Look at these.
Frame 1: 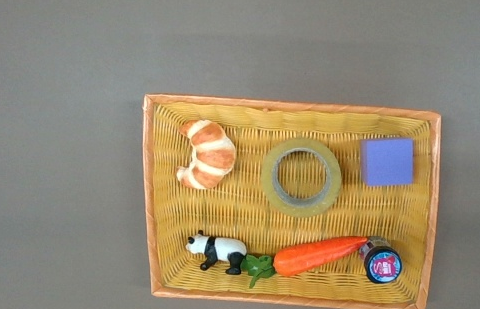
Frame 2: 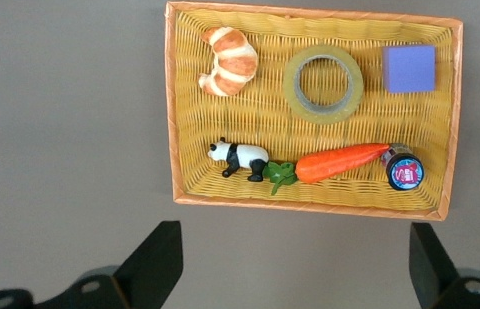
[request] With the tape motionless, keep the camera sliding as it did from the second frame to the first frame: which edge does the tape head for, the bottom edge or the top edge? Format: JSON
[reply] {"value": "the bottom edge"}
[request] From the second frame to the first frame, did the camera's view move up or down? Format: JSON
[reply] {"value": "up"}
